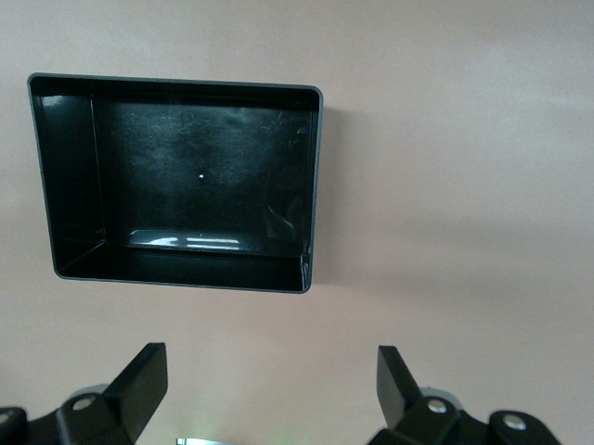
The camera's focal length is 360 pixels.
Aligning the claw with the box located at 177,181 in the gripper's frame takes 161 mm to the left and 80 mm up.
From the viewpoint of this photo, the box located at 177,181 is 516 mm away.
